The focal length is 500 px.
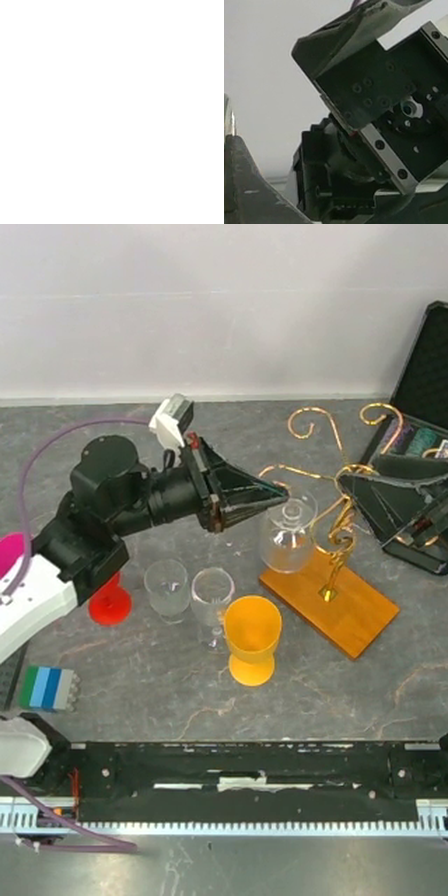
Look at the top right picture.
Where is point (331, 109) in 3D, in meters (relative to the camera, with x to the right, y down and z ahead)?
(-0.004, -0.002, 0.293)

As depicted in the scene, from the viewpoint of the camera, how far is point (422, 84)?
0.322 meters

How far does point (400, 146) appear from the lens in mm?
310

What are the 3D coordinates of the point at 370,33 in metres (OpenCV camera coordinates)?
(0.017, -0.042, 0.272)

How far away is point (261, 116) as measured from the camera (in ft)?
2.637

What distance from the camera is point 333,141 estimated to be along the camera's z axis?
39.7 centimetres

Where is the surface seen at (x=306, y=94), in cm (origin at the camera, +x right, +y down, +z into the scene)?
(-4.9, -2.7, 78.7)

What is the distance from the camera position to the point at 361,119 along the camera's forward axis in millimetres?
293

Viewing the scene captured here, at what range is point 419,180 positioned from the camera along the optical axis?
11.85 inches

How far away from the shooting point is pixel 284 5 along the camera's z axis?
0.709 metres

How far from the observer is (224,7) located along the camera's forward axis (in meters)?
0.699

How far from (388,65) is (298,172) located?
18.0 centimetres

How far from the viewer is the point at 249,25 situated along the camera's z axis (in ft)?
2.357
